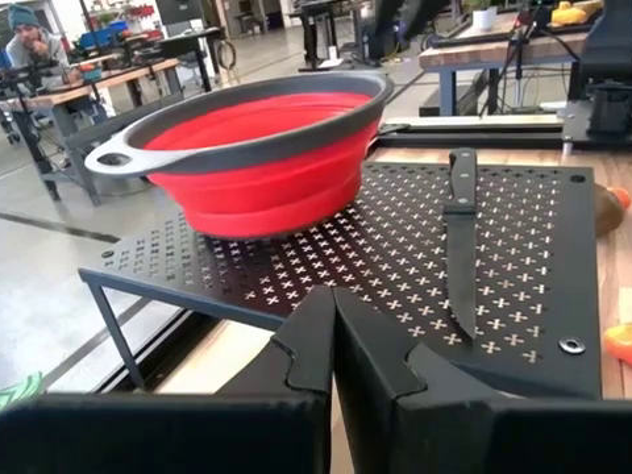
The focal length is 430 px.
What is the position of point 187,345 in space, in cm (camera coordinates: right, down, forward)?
(-13.2, 11.1, 42.7)

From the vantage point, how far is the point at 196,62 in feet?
13.472

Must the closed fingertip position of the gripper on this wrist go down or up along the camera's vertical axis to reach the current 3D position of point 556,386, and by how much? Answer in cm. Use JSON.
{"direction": "down", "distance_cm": 3.6}

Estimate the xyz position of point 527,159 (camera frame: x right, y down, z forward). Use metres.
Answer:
(0.329, -0.120, 0.682)

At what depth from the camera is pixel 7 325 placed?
202.1 cm

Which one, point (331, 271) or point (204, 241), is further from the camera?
point (204, 241)

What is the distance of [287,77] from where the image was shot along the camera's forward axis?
387mm

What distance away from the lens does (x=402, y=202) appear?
12.53 inches

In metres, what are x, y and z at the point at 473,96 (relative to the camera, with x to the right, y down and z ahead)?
(0.864, -0.774, 2.401)

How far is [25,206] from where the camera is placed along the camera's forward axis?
3481 millimetres

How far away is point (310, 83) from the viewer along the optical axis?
1.246ft

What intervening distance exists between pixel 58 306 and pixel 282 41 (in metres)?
4.855

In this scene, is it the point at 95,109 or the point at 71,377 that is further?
the point at 95,109

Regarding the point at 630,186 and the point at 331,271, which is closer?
the point at 331,271

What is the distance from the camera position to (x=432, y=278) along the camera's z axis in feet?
0.766

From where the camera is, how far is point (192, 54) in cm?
431.5

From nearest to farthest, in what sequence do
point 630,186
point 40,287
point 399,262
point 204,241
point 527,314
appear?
1. point 527,314
2. point 399,262
3. point 204,241
4. point 630,186
5. point 40,287

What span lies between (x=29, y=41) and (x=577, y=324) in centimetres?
401.7

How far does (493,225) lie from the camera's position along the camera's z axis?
10.72 inches

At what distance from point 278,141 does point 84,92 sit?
10.976 ft

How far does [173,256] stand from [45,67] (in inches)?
143.63

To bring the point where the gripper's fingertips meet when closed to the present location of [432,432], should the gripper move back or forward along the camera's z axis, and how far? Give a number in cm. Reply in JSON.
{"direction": "back", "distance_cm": 6.2}

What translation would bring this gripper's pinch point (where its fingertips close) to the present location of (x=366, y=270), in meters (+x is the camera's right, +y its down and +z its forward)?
(0.025, -0.001, 0.140)

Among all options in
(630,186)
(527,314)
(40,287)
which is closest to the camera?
(527,314)

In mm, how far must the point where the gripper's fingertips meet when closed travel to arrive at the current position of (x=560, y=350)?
120

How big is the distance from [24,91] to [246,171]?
3850 mm

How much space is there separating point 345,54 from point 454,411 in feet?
18.263
